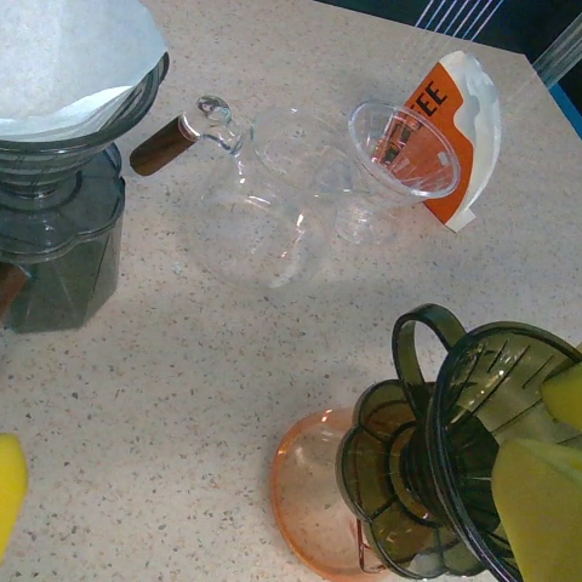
To aim at the white paper filter seen at column 9, row 61, where should the TCP go, across and up or down? A rough figure will do. Reply in plain English.
11 cm to the left and 7 cm up in the gripper frame.

Given the gripper's current pointing direction, how far ahead of the fingertips is the white paper filter seen at column 9, row 61? A rough figure will do. Tell me briefly.
16 cm from the fingertips.

